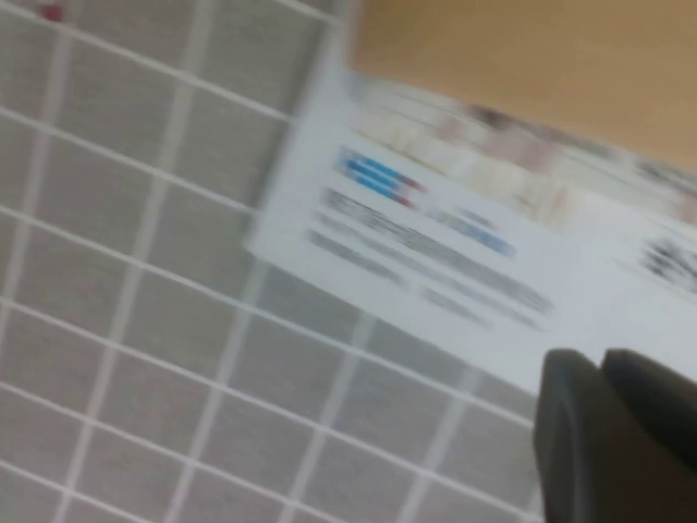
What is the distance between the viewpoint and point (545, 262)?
9.94 inches

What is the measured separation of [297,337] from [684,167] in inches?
6.17

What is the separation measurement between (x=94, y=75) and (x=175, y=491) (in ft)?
0.608

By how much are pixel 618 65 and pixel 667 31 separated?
0.67 inches

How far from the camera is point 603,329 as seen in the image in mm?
257

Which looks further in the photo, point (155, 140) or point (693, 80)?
point (155, 140)

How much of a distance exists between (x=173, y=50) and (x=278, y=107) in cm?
4.5

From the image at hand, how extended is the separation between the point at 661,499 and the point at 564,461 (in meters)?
0.034

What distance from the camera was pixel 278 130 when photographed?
0.839 ft

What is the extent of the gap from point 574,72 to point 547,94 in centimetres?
1.0

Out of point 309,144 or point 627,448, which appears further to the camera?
point 309,144

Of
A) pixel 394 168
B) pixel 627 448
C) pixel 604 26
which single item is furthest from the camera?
pixel 394 168

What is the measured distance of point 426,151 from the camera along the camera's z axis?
24.6 cm

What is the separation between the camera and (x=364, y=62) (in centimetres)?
21.9

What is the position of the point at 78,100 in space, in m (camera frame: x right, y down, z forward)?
(-0.103, -0.067, 0.263)

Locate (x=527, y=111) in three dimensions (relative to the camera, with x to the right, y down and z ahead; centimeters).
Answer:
(6.2, -5.2, 21.7)

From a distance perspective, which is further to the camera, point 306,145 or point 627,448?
point 306,145

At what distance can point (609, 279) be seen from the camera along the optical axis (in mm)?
252

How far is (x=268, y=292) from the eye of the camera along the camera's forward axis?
0.899ft

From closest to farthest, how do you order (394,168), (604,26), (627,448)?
(627,448), (604,26), (394,168)

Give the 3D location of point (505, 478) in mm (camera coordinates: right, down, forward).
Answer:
(71, 90, 284)

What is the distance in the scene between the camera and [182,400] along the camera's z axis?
0.292 meters

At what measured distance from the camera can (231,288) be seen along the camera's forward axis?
0.276 m
